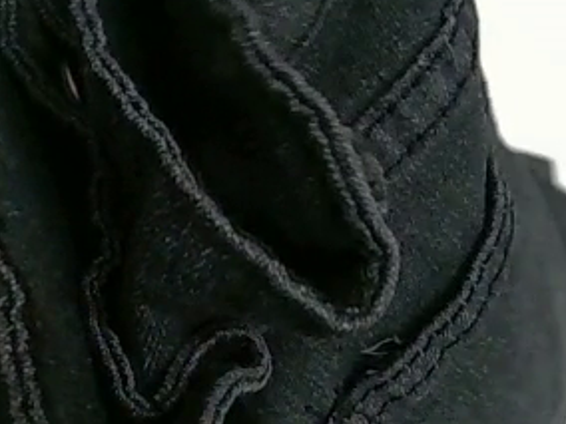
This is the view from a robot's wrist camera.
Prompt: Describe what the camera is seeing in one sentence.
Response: A close-up of a crumpled dark garment with stitched seams and folded edges, with a bit of bright white background at the upper right.

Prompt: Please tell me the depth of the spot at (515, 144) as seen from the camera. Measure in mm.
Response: 353 mm

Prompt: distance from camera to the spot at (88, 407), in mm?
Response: 83 mm

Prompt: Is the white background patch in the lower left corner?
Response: No, the white patch is at the upper right.

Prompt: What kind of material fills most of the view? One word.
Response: Fabric

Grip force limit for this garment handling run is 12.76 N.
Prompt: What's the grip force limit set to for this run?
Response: 12.76 N

